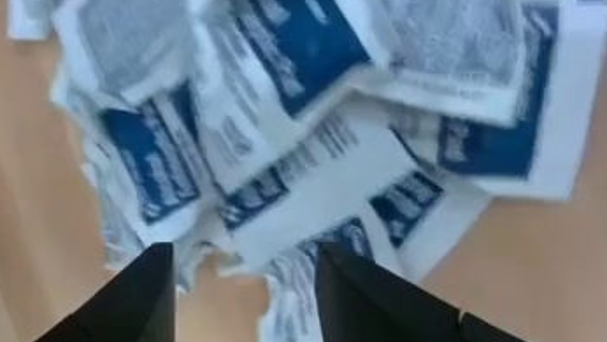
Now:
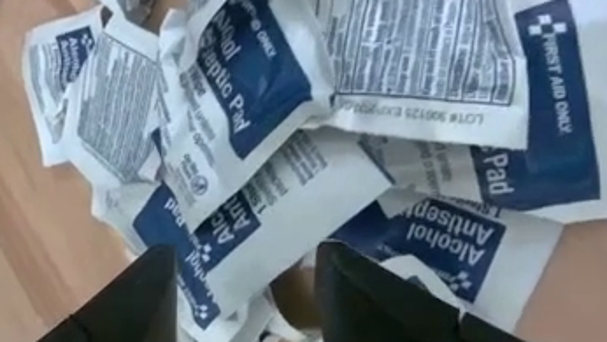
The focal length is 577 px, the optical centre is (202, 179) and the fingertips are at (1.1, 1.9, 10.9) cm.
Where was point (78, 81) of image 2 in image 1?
out of view
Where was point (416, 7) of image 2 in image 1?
out of view
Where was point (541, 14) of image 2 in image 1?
[538, 17]
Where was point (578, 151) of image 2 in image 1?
[526, 137]
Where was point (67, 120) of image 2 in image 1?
[70, 1]
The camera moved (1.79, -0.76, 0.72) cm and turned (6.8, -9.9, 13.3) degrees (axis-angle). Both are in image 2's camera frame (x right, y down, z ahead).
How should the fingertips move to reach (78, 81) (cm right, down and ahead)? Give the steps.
Same point in image 1: out of view, so can't triangulate
Depth by eye ≈ 16.8 cm
Right of the camera = (x - centre x) * depth / focal length = (78 - 202) * 16.8 / 577 = -3.6 cm
Down from the camera = (y - centre y) * depth / focal length = (81 - 179) * 16.8 / 577 = -2.9 cm
Offset = (right, down, depth) - fingertips = (-3.6, -2.9, 16.8) - (1.1, 1.9, 10.9) = (-4.7, -4.8, 5.9) cm
Between the fingers? no
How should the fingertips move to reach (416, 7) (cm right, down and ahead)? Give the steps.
Same point in image 1: out of view, so can't triangulate
Depth by eye ≈ 9.2 cm
Right of the camera = (x - centre x) * depth / focal length = (416 - 202) * 9.2 / 577 = 3.4 cm
Down from the camera = (y - centre y) * depth / focal length = (7 - 179) * 9.2 / 577 = -2.7 cm
Offset = (right, down, depth) - fingertips = (3.4, -2.7, 9.2) - (1.1, 1.9, 10.9) = (2.3, -4.6, -1.7) cm
Between the fingers? no
